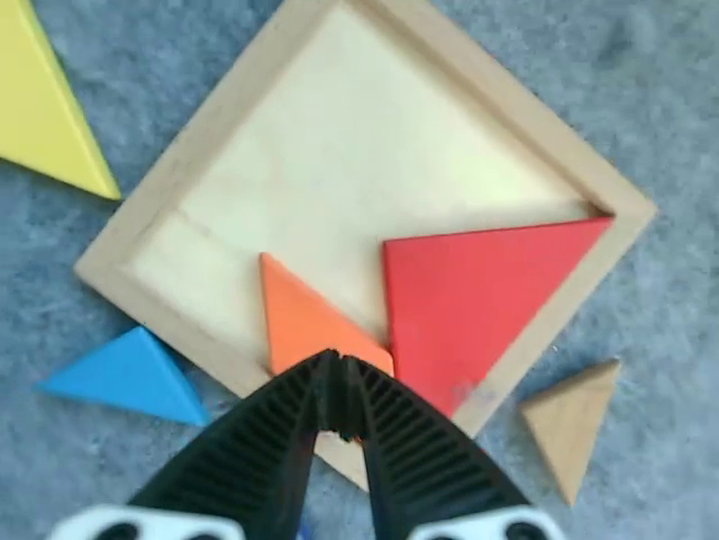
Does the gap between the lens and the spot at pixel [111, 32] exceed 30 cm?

No.

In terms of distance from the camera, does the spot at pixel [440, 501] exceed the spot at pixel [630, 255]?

No.

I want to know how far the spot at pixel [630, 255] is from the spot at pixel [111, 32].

16.8 cm.

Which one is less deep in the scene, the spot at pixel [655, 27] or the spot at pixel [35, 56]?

The spot at pixel [35, 56].

